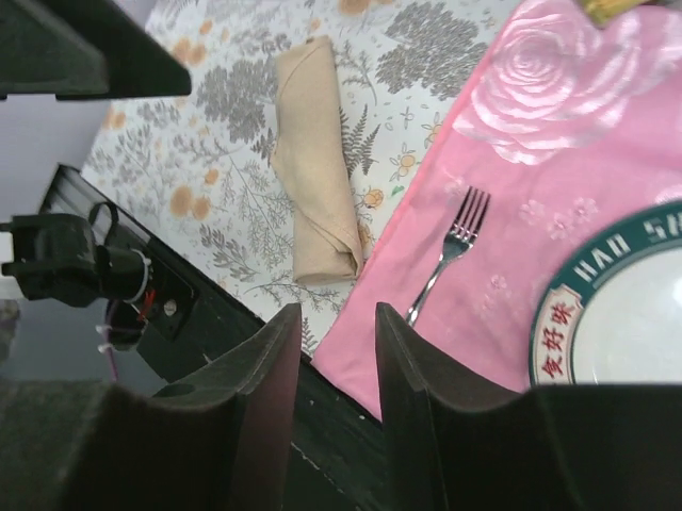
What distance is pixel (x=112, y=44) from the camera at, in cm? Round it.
approximately 21 centimeters
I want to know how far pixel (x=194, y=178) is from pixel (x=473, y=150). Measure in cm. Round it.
approximately 34 centimeters
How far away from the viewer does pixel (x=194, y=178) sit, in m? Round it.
approximately 0.51 meters
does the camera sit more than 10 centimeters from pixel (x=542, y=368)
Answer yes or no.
yes
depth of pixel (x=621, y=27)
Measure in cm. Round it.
approximately 28 centimeters
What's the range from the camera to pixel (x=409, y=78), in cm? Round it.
approximately 38 centimeters
